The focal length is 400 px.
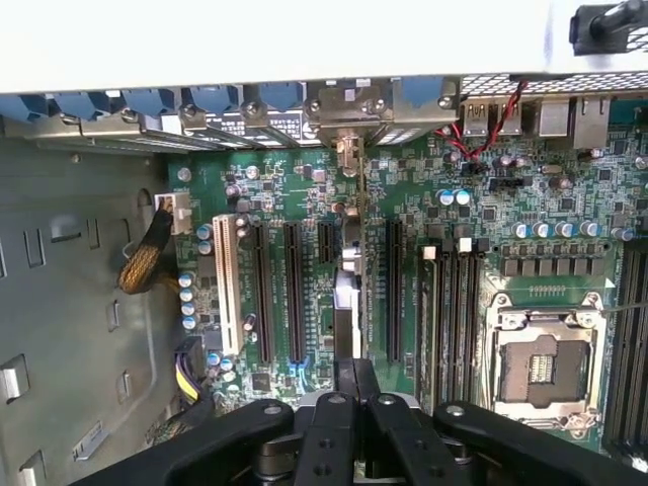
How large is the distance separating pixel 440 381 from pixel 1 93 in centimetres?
25.4

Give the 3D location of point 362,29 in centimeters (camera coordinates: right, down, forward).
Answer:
(0.8, -4.5, 8.2)

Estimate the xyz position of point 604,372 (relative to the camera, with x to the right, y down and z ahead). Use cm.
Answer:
(18.0, 8.0, 25.3)

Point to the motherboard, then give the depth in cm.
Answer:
(425, 218), 23.9 cm

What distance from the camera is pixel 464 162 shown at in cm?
23.1

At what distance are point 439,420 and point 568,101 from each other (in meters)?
0.176

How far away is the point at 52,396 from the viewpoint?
0.154 metres

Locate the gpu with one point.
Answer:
[347,293]

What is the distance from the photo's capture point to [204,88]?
0.112m

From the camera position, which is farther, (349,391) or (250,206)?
(250,206)

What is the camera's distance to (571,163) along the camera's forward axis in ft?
0.753

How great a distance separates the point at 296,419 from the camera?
0.111m

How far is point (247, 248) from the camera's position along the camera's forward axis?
24.5cm

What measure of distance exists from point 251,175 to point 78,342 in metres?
0.123

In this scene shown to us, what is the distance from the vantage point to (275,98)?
115 millimetres

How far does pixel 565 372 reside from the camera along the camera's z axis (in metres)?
0.252

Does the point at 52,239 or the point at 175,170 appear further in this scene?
the point at 175,170

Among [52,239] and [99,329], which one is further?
[99,329]

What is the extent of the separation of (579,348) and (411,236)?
129 mm
